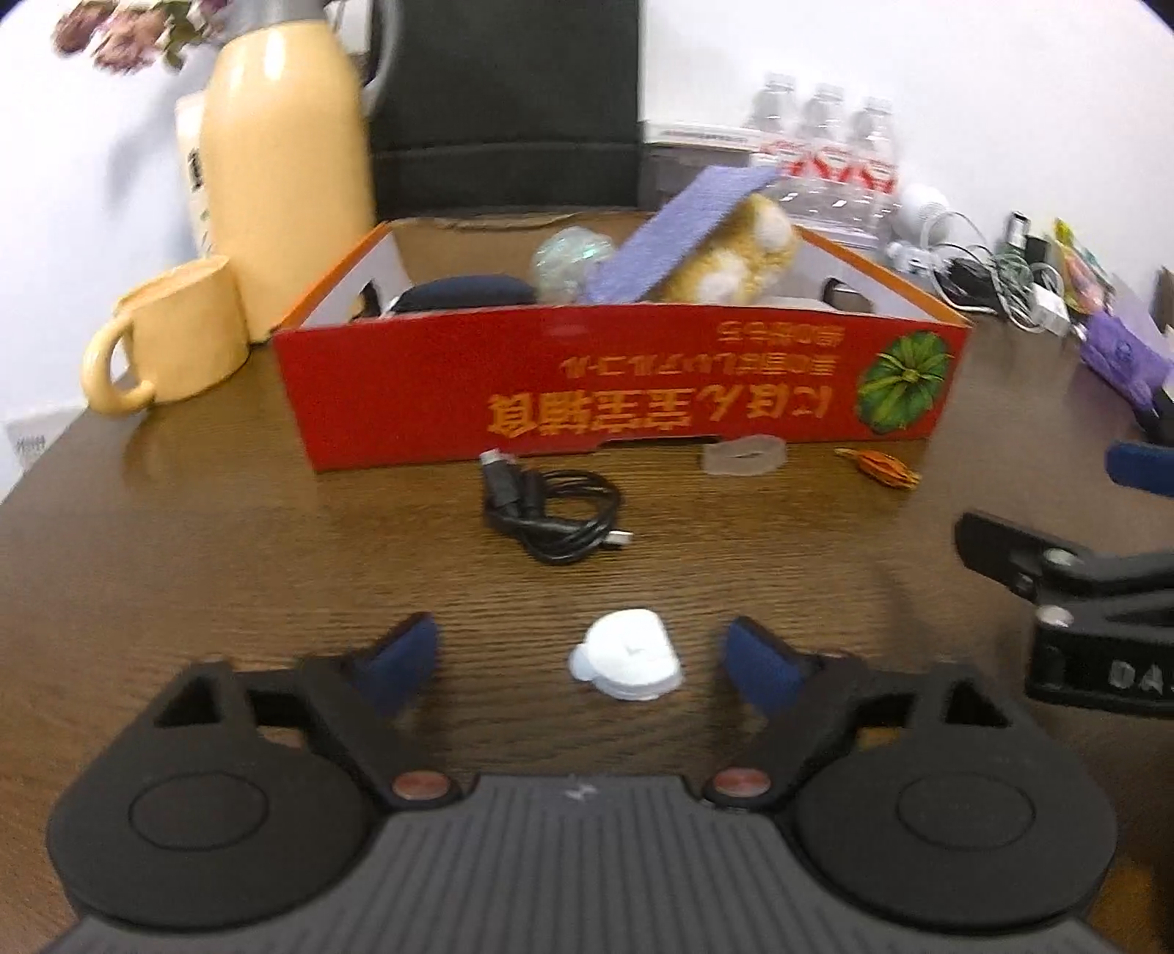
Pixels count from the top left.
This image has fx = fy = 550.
Moving the cardboard box at [442, 385] toward the white cap at [625, 654]: is that a move to the left or to the right in this view?
Answer: right
If the white cap at [625, 654] had to go to where the yellow mug at [181, 329] is, what would the move be in the camera's left/right, up/down and forward/back directions? I need it in meters. Positive means right and down and forward.
Answer: (-0.270, -0.148, 0.126)
Would the white cap at [625, 654] be too wide for fingers opened to 0.045 metres? Return a boolean.
Answer: False
Tell me if the white cap at [625, 654] is up or down from the cardboard box at [442, 385] in this photo.
Answer: down
